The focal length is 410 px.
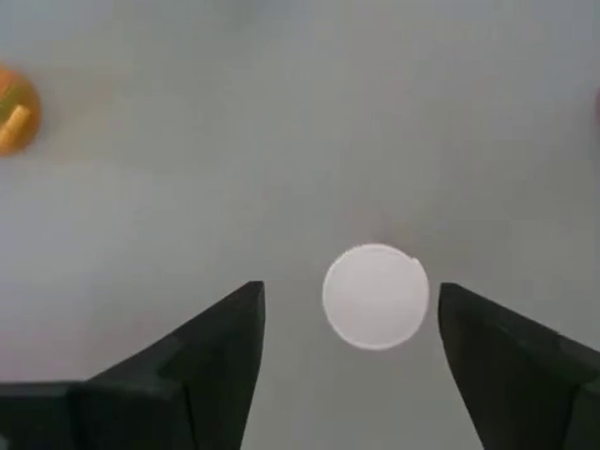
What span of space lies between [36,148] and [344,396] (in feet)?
0.55

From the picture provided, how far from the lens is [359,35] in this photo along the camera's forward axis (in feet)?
0.53

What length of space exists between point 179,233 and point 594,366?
0.484 feet

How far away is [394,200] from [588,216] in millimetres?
75

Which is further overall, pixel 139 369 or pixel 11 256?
pixel 11 256

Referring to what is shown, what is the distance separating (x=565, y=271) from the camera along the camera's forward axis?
5.99 inches

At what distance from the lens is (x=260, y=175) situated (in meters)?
0.17

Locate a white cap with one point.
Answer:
(375,296)

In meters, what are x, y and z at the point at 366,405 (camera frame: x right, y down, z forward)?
(0.027, 0.073, 0.162)

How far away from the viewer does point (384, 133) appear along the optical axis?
160 mm

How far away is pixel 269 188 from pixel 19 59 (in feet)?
0.41

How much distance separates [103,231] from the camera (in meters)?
0.17

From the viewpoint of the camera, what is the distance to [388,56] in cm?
16.0

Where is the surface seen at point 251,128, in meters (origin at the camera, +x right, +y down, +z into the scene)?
(-0.020, -0.040, 0.167)

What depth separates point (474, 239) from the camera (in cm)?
15.6

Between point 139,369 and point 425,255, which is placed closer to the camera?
point 139,369

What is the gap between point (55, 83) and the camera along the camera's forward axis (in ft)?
0.58
